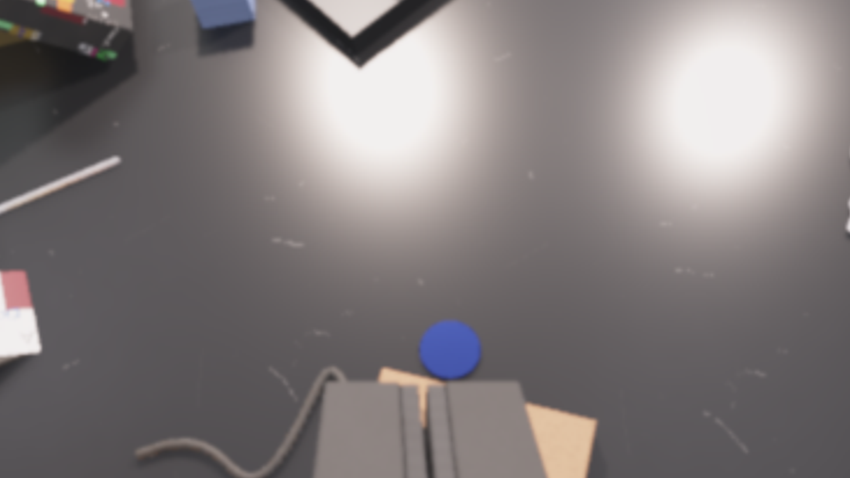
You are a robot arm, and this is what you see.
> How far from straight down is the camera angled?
around 27°
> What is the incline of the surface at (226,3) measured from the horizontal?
around 90°
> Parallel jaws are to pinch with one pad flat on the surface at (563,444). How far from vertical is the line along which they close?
around 0°
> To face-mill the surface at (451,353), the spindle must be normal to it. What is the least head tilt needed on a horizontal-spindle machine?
around 90°
